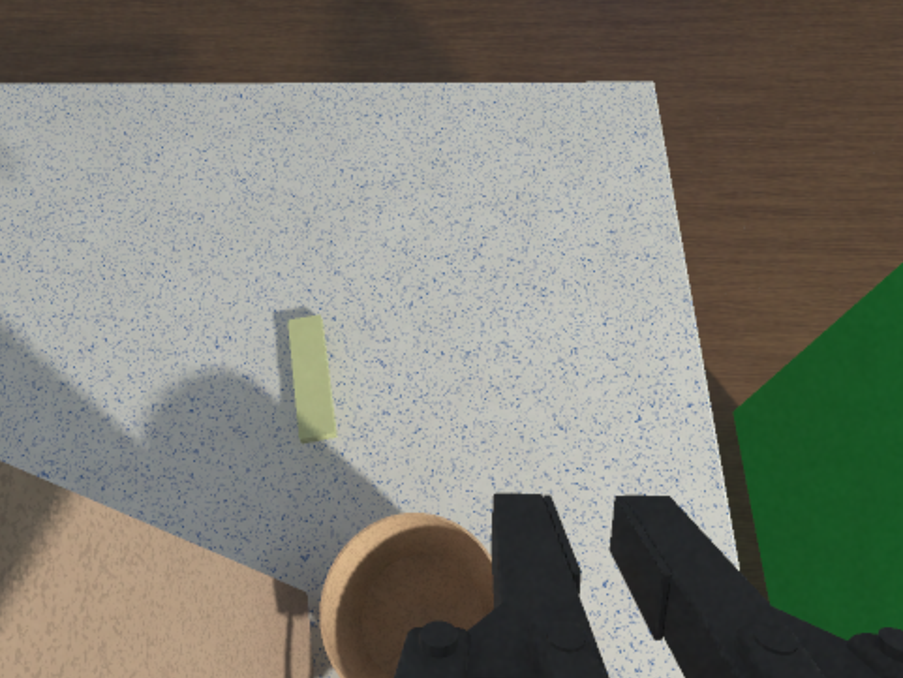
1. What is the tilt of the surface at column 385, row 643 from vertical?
90 degrees
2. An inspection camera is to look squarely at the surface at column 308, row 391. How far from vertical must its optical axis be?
0 degrees
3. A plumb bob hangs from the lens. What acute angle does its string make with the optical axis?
28 degrees
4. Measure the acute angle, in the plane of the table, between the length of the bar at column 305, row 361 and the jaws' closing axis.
79 degrees
